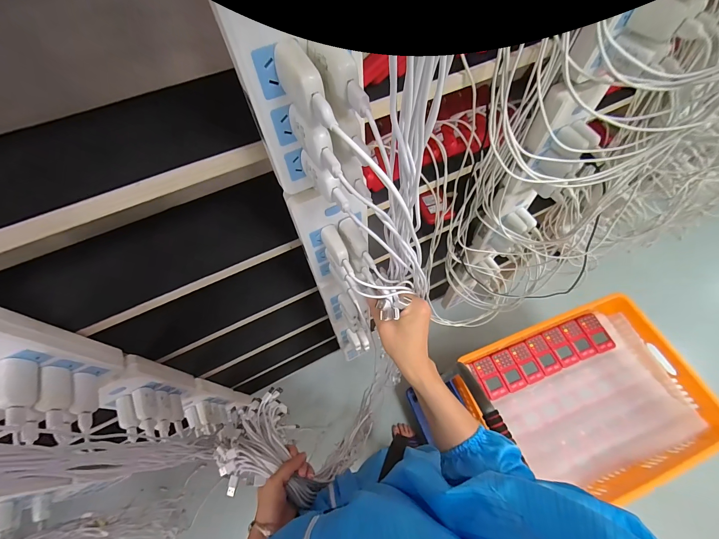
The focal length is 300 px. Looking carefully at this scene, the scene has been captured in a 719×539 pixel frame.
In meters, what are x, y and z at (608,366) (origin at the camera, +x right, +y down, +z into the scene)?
(0.830, 0.324, 1.009)

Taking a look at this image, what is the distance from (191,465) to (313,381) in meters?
0.581

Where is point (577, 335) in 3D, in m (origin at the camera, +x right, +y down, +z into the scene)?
(0.758, 0.232, 1.053)

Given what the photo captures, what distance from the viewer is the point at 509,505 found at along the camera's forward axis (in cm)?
23.8

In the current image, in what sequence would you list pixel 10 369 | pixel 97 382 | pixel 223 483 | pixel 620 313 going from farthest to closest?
1. pixel 223 483
2. pixel 620 313
3. pixel 97 382
4. pixel 10 369

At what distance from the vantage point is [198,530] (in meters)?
1.174

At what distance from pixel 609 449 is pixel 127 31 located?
4.547 ft

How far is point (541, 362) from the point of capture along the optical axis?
102.1cm

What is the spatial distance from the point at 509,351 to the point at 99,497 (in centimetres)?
127.8

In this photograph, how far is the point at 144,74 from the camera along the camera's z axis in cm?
35.4

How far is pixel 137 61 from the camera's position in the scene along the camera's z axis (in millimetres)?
341

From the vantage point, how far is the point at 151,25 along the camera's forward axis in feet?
1.066

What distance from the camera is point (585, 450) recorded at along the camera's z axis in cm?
91.3

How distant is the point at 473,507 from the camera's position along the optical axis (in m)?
0.251

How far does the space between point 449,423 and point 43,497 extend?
0.887 metres

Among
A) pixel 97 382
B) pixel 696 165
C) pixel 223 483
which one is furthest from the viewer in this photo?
pixel 223 483

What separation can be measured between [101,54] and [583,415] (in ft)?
4.432

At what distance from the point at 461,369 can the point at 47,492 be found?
0.964 metres

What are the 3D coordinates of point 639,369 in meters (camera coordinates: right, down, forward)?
(0.920, 0.327, 0.992)

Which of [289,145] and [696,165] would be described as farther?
[696,165]

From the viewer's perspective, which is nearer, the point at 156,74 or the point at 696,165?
the point at 156,74

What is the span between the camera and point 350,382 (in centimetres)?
132.4

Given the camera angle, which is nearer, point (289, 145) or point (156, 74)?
point (289, 145)
